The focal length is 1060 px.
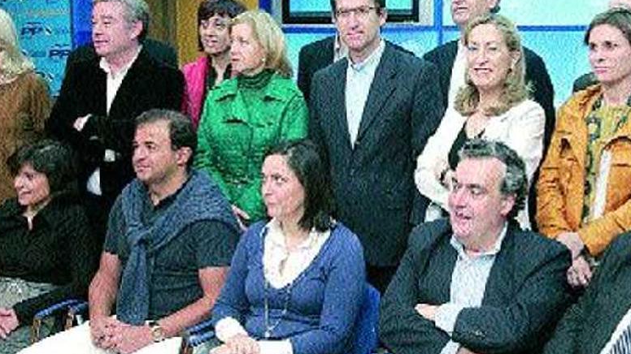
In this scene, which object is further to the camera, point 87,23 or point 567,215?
point 87,23

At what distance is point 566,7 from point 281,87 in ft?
9.12

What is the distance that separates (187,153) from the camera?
343 centimetres

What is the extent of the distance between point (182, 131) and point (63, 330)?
87cm

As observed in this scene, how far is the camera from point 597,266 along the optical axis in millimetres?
2780

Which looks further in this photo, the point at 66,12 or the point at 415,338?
the point at 66,12

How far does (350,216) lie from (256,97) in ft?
1.69

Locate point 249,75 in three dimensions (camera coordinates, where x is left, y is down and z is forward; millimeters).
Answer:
(225, -343, 3609)

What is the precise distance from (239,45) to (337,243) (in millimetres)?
875

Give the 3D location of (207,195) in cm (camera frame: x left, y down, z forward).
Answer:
(34, 6, 339)

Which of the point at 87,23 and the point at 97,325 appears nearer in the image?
the point at 97,325

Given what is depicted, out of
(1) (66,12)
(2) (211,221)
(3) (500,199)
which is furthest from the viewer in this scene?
(1) (66,12)

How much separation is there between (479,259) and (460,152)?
11.7 inches

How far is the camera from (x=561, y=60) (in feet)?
19.1

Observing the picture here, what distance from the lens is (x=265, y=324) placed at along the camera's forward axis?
3.10 m

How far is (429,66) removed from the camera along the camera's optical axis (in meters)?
3.49

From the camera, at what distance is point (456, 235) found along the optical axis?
2871 mm

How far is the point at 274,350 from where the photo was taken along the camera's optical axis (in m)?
2.97

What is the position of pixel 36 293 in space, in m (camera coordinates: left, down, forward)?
(0.97, 0.41, 3.70)

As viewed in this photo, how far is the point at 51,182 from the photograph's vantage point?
147 inches

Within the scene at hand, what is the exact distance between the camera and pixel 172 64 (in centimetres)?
428

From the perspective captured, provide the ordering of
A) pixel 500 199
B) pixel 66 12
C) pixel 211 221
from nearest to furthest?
pixel 500 199 < pixel 211 221 < pixel 66 12

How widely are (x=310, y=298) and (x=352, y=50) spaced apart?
3.07ft
